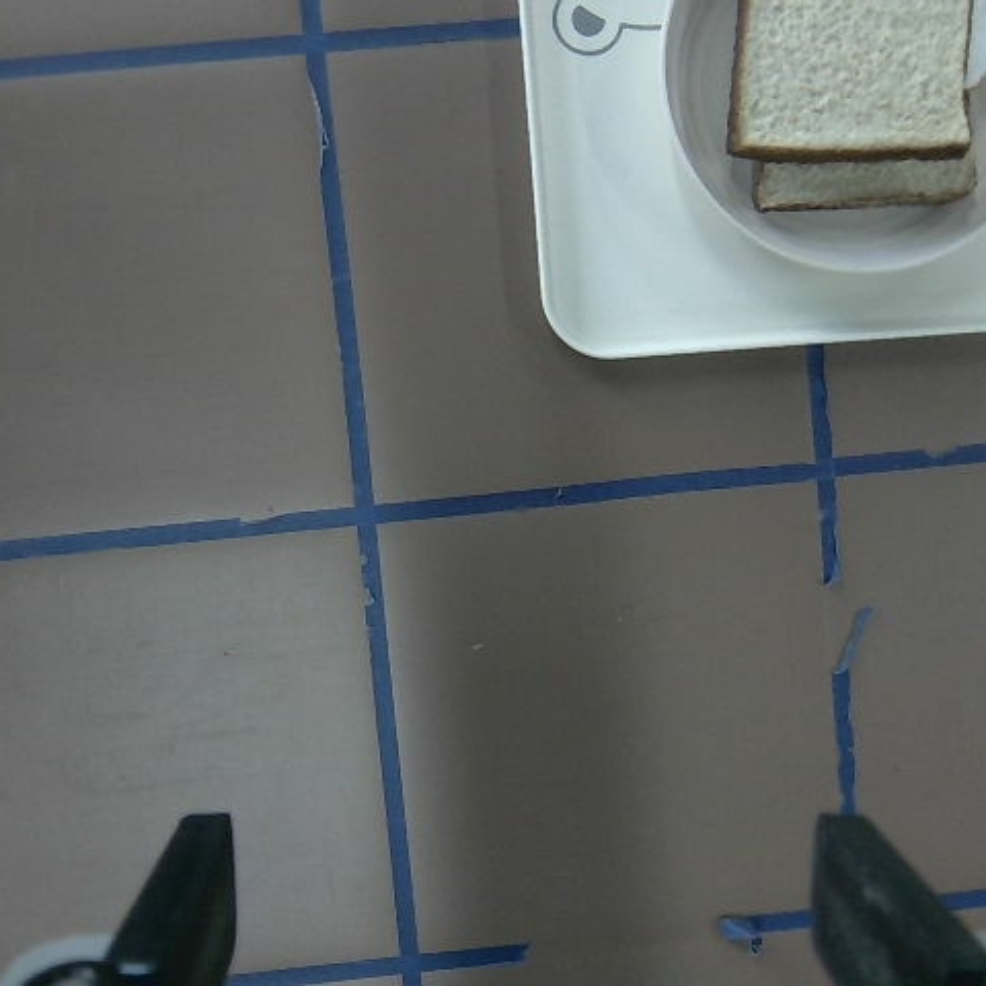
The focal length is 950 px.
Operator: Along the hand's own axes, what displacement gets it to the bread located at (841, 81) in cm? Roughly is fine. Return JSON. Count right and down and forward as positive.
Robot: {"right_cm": 17, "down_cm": -22, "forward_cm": 32}
